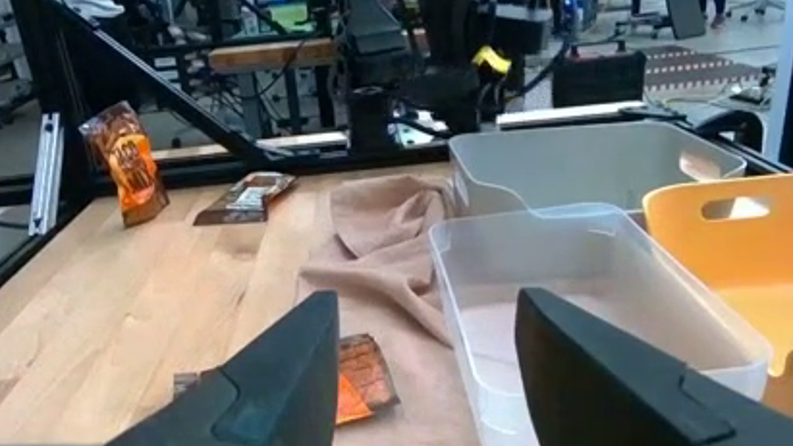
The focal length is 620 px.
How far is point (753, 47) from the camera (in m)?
4.043
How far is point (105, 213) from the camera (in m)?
0.710
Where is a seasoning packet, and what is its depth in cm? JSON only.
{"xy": [112, 132], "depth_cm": 64.2}
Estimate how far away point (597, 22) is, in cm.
439.4
